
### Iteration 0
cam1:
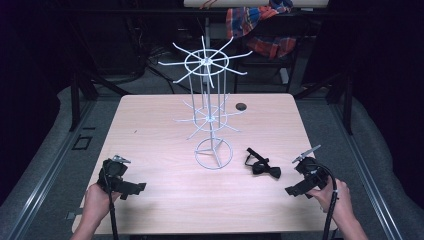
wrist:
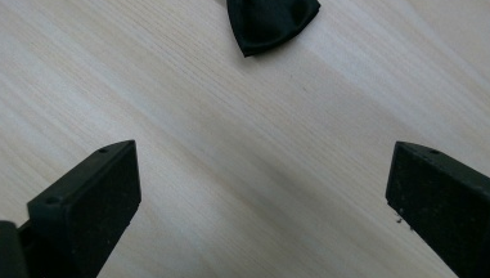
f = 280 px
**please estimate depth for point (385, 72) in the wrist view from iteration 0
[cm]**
14.7


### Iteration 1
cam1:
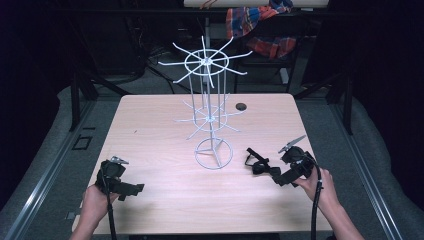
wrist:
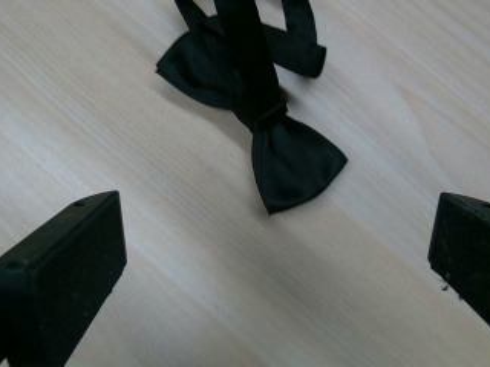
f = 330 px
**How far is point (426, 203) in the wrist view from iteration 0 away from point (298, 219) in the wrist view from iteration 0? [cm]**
8.1

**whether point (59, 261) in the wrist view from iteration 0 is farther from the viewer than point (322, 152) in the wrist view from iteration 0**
No.

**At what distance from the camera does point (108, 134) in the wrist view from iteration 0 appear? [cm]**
15.3

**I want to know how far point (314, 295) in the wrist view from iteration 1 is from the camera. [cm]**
16.6

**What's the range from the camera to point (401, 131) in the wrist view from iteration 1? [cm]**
17.2

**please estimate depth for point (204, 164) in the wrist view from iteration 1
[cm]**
16.9

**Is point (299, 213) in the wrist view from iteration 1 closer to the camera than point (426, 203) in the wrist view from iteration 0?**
No.

